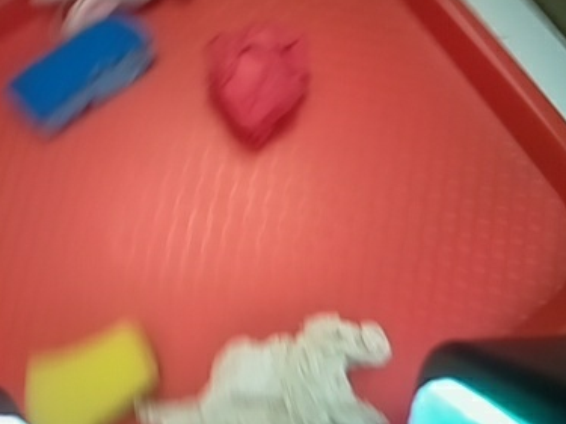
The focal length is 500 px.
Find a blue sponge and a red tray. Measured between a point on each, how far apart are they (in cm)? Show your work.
Blue sponge: pixel (106, 56), depth ≈ 26.1 cm
Red tray: pixel (427, 201), depth ≈ 24.7 cm
Gap across the image ≈ 18.1 cm
Depth gap = 26.1 - 24.7 = 1.4 cm
Distance = √(gap across the image² + depth gap²) = √(18.1² + 1.4²) = 18.2 cm
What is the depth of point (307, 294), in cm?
24.2
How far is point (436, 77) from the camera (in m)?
0.26
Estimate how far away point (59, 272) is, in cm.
25.1
